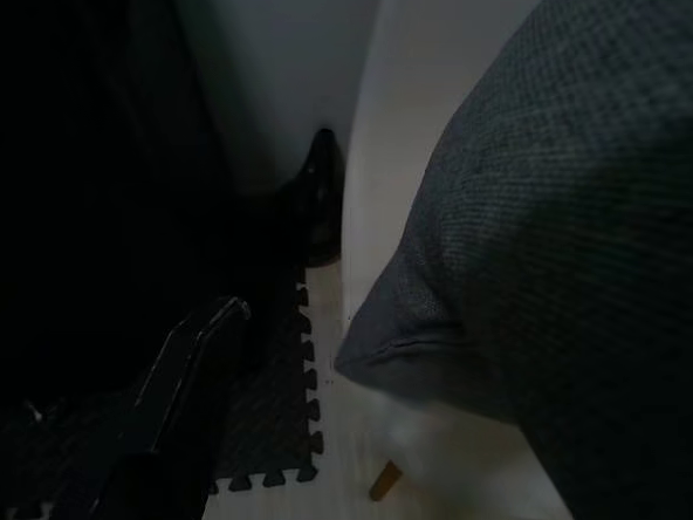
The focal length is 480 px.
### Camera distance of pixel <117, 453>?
Roughly 66 millimeters.

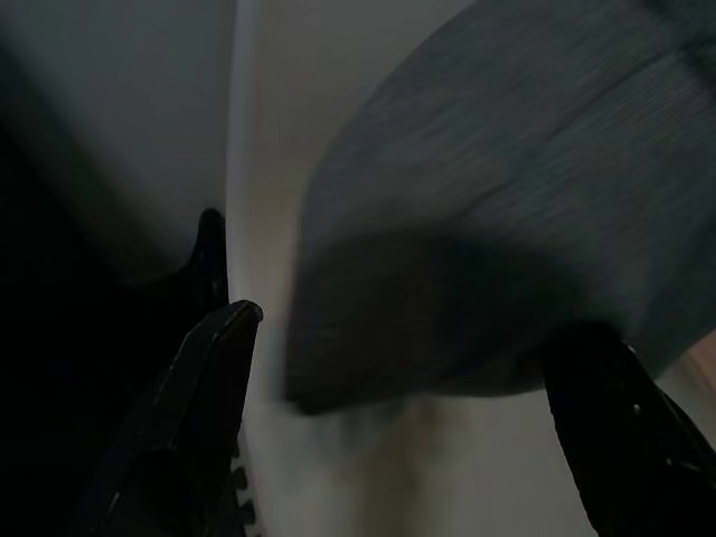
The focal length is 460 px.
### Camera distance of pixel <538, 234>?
Roughly 81 millimeters.

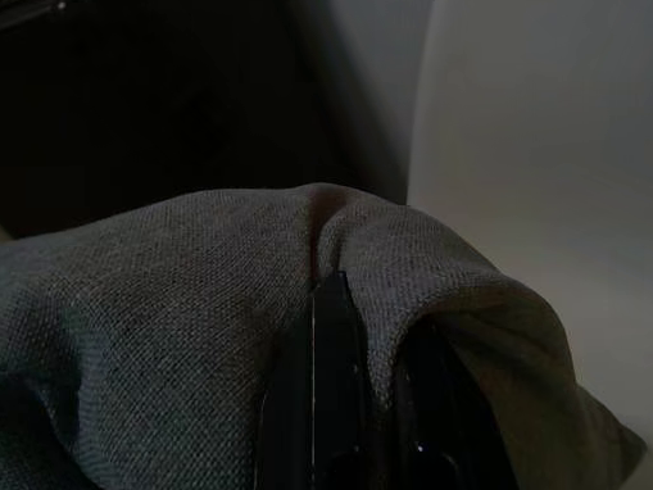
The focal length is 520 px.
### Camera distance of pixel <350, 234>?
Roughly 122 millimeters.

